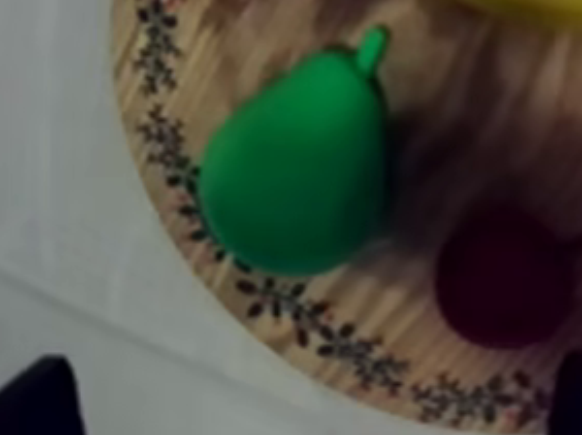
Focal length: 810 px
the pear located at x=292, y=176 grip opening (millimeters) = 63
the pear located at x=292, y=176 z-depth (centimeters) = 27
